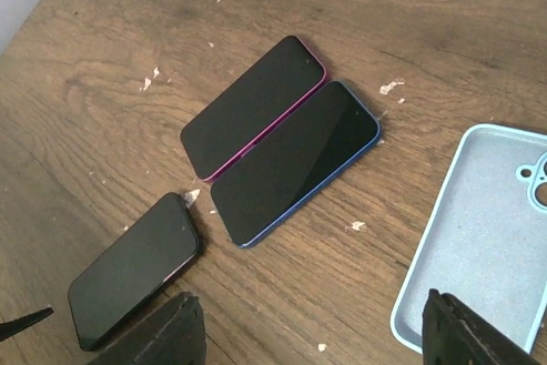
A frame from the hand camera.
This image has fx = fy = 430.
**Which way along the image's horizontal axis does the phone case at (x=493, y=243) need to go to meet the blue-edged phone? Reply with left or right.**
left

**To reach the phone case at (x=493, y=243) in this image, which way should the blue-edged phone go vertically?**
down

